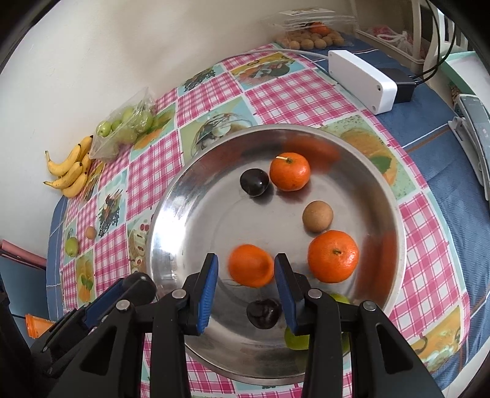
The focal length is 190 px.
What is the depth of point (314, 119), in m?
0.194
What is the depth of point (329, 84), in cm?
20.4
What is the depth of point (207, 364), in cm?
11.3
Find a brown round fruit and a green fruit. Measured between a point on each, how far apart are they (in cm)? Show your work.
Brown round fruit: pixel (318, 216), depth ≈ 13.7 cm
Green fruit: pixel (297, 339), depth ≈ 10.6 cm
Difference across the image ≈ 8.9 cm
Depth difference = 13.7 − 10.6 = 3.1 cm
Straight-line distance = √(difference across the image² + depth difference²) = √(8.9² + 3.1²) = 9.4 cm
